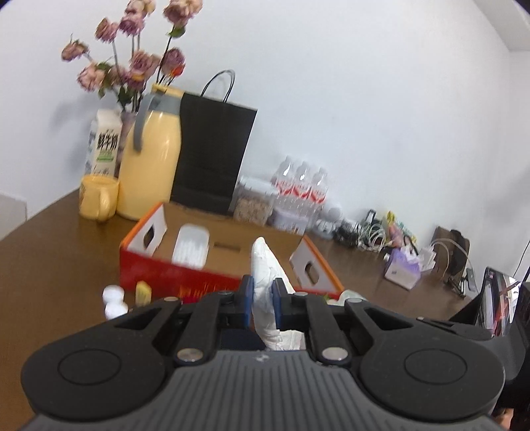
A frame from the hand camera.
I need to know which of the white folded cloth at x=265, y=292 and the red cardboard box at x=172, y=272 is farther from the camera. the red cardboard box
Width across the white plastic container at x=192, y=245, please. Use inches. 1.8 inches
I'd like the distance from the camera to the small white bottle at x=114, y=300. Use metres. 0.266 metres
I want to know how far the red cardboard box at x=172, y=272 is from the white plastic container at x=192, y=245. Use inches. 1.8 inches
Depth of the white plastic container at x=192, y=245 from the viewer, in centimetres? 32.2 centimetres
